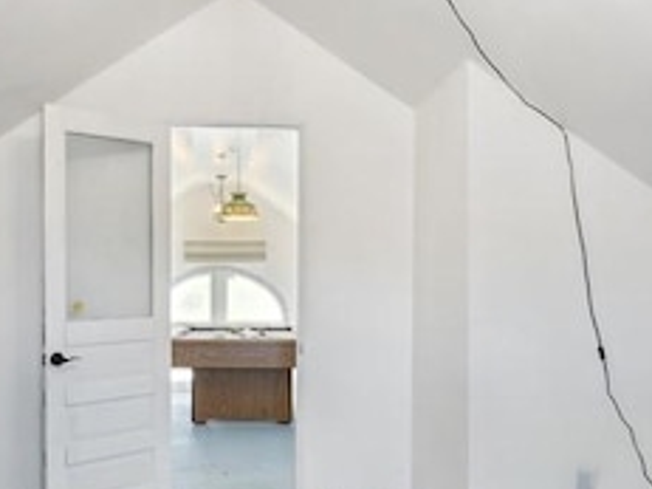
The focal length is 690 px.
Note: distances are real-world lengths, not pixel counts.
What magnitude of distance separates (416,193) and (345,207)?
409mm

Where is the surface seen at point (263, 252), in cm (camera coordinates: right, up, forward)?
(-113, -20, 1177)

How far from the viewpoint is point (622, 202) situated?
3257 millimetres

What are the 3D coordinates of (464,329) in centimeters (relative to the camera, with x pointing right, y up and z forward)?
(62, -41, 319)

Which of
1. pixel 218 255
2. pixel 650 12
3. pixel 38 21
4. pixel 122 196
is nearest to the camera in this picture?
pixel 650 12

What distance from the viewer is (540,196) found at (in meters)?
3.23

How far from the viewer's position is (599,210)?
128 inches

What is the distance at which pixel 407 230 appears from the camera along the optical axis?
13.2ft

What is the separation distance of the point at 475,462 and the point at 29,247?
260 centimetres

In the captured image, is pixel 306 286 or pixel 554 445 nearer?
pixel 554 445

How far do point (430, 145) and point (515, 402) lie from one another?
1.44m

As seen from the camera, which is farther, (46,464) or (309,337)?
(309,337)

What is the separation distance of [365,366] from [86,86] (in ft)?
7.31

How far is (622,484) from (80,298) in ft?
9.27

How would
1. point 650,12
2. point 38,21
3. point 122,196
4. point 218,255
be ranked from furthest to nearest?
point 218,255, point 122,196, point 38,21, point 650,12

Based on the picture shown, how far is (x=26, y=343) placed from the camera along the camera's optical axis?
367cm

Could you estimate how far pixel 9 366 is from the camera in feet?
12.0

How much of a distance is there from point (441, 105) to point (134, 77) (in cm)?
171

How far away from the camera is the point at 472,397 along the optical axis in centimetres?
310

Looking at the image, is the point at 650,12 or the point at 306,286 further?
the point at 306,286

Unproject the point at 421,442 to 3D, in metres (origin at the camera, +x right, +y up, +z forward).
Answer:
(0.51, -1.11, 3.77)

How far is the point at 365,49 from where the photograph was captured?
3.75 metres

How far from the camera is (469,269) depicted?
10.4ft
